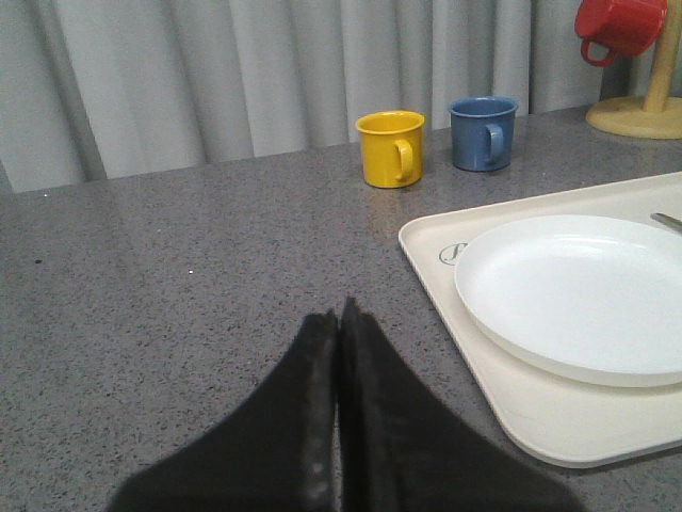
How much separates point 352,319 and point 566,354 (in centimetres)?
26.4

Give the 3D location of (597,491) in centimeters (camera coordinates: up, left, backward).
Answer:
(-12.4, -12.2, -25.2)

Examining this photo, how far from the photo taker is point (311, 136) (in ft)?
2.457

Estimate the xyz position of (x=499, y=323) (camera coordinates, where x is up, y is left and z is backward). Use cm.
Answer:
(-6.3, -10.9, -36.5)

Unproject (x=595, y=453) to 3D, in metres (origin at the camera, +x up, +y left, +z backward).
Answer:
(-0.109, -0.125, -0.259)

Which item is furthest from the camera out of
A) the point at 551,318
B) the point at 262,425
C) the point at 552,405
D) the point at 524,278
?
the point at 524,278

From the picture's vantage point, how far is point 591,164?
1.952ft

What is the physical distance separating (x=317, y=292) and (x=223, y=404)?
12.5 cm

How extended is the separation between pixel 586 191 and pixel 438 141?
0.251 meters

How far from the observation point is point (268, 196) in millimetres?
611

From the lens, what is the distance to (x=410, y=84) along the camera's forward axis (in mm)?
748

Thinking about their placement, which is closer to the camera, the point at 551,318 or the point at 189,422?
the point at 189,422

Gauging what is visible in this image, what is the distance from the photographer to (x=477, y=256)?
42.3 cm

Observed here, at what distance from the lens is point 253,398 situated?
0.083m

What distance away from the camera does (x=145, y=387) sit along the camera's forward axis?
34.9 centimetres

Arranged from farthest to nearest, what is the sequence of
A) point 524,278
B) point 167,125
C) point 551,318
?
point 167,125 → point 524,278 → point 551,318

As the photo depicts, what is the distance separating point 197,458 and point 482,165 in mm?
580

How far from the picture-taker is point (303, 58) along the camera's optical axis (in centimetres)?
70.1

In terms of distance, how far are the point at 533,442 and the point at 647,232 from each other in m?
0.226

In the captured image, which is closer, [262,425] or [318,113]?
[262,425]

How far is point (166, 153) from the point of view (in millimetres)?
714

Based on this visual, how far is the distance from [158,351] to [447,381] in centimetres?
20.6

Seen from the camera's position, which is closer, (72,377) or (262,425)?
(262,425)
